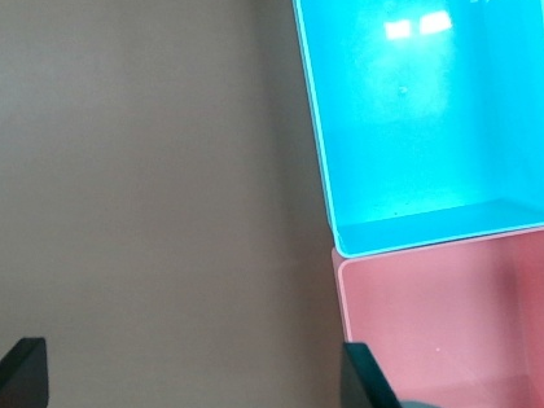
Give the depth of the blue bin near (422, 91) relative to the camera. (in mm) 610 mm
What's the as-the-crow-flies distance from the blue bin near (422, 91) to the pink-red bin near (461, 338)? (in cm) 31.2 cm
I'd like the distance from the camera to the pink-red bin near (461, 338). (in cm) 65.7 cm
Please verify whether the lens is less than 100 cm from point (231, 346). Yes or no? Yes
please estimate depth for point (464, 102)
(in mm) 615 mm
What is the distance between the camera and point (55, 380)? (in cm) 63.7 cm
